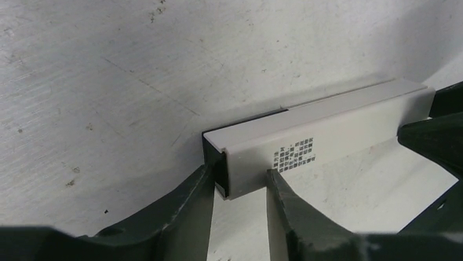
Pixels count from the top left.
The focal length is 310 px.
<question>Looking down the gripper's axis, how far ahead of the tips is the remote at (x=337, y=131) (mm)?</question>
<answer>Approx. 27mm</answer>
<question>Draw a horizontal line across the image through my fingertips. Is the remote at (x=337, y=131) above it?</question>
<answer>Yes</answer>
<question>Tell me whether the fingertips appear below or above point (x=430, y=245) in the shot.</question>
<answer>Above</answer>
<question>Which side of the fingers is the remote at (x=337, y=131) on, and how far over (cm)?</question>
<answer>Right by 5.2cm</answer>
